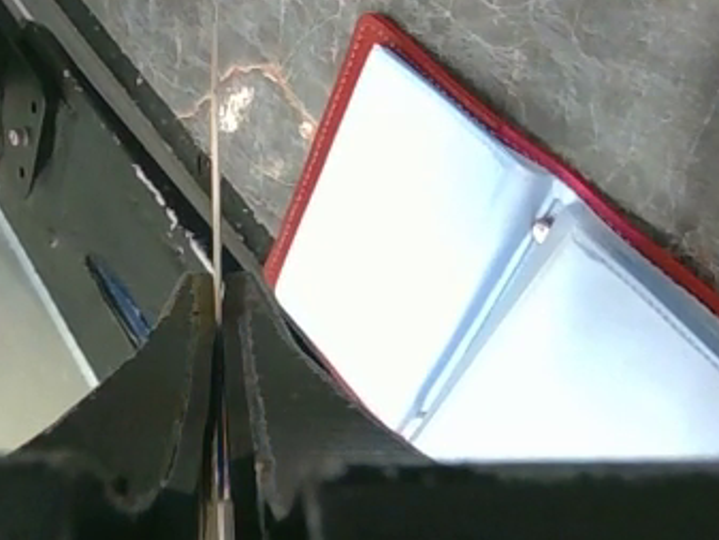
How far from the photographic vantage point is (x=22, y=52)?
1.392 ft

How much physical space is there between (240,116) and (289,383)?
0.232 meters

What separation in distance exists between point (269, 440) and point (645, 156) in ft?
0.493

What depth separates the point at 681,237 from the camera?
0.679 feet

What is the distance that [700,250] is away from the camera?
20.5 centimetres

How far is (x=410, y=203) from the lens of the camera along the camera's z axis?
0.253m

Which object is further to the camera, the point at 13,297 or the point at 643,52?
the point at 13,297

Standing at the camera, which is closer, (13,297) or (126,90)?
(126,90)

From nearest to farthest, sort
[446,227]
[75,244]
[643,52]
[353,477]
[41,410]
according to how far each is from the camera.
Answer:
[353,477] < [643,52] < [446,227] < [75,244] < [41,410]

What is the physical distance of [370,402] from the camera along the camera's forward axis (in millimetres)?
280

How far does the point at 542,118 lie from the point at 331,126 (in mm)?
75

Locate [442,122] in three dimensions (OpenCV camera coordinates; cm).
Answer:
(2.1, -3.8, 23.9)

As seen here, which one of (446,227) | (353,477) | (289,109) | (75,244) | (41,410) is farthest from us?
(41,410)

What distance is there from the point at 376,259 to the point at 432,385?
38mm

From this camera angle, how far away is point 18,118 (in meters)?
0.437

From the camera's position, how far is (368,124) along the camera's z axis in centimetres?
25.8

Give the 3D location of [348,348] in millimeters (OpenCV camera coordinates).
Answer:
(-4, 23, 283)

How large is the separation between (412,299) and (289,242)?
5.9cm

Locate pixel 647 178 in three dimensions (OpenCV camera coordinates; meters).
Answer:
(0.062, -0.020, 0.209)

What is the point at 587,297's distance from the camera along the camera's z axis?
21.5 cm

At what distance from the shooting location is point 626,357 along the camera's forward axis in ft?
0.692

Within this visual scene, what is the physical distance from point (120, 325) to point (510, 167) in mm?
231

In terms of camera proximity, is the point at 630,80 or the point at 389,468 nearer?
the point at 389,468
